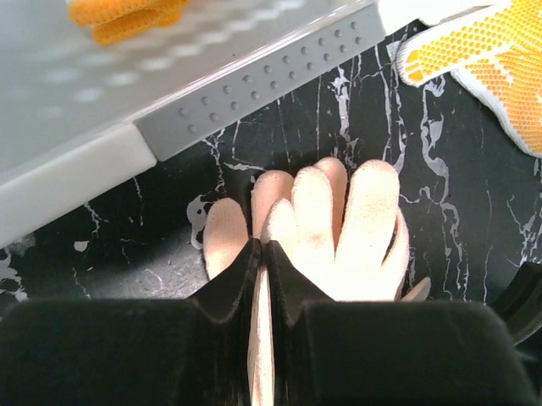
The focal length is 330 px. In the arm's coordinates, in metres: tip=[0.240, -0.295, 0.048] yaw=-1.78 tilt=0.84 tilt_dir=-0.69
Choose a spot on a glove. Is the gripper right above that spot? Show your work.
Glove: pixel (115, 20)
Going straight down, the gripper lands at: (242, 236)
Offset right in the image ~ -0.055 m
Offset up in the image ~ 0.094 m
Image right, in the arm's axes = (cos(yaw), sin(yaw)) = (cos(-1.78), sin(-1.78)) = (-0.208, -0.978)
Image up, in the arm's axes = (-sin(yaw), cos(yaw)) = (0.978, -0.208)
Move = offset right * image right + offset up * image up = -0.055 * (-0.208, -0.978) + 0.094 * (0.978, -0.208) = (0.103, 0.034) m
Target = tip + move = (0.240, -0.295) + (0.103, 0.034) = (0.343, -0.261) m
Length of the move = sqrt(0.103**2 + 0.034**2) = 0.108 m
Lined up (within 0.02 m)? 0.108 >= 0.02, so no
